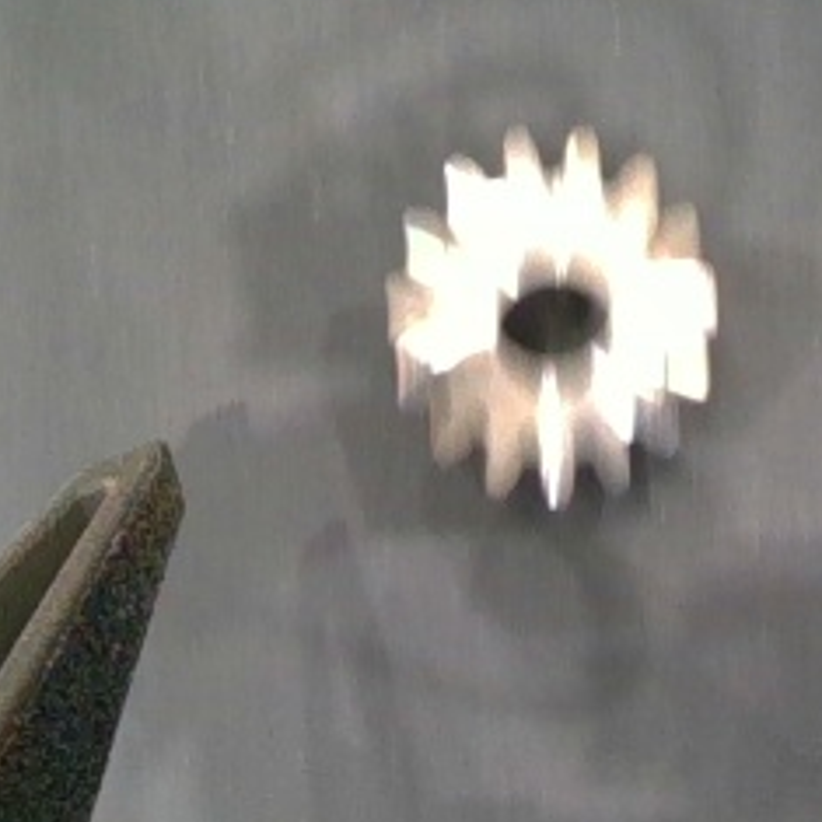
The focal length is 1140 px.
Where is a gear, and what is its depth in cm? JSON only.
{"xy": [550, 299], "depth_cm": 14.7}
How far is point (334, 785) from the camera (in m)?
0.18
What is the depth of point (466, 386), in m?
0.14
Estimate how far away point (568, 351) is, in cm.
14.6
